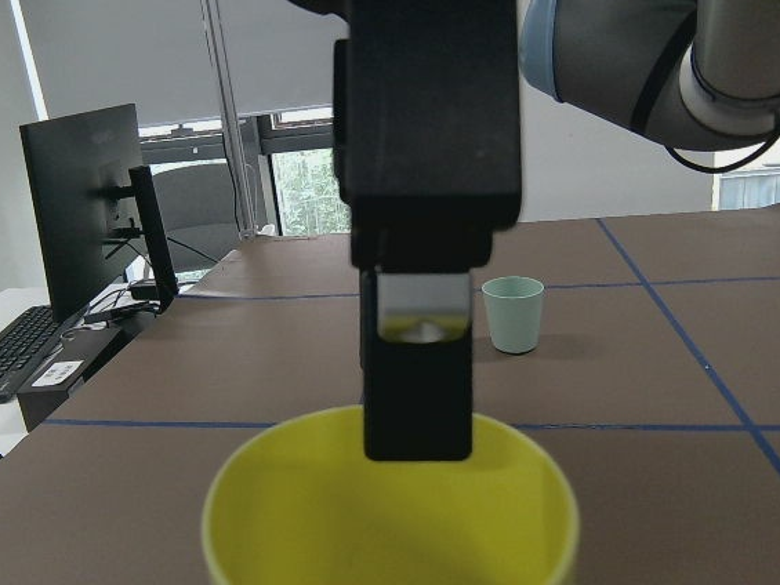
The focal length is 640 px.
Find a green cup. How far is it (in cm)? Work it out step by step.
Pixel: (514, 298)
Opposite edges: (512, 276), (512, 353)
Size in pixels = 353 - 276 = 77 px
Actual size: about 10.5 cm
Depth = focal length * actual size / size in pixels = 640 * 10.5 / 77 = 87.3 cm
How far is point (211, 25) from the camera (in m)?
1.386
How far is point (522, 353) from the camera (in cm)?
83.5
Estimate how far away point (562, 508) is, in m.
0.190
